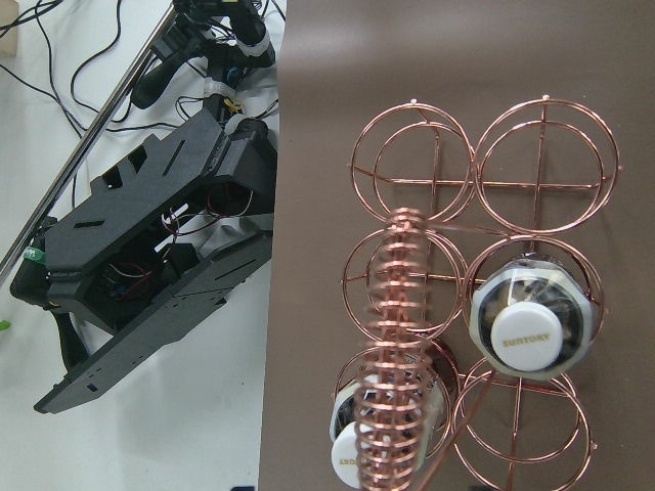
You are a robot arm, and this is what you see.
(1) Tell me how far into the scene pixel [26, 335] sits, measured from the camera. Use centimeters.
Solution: 79 cm
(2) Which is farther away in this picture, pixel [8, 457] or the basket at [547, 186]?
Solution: pixel [8, 457]
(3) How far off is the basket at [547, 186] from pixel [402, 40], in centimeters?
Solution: 19 cm
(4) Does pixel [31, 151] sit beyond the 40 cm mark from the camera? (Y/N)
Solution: Y
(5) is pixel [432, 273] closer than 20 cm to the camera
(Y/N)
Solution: N
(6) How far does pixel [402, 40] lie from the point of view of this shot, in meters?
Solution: 0.45 m
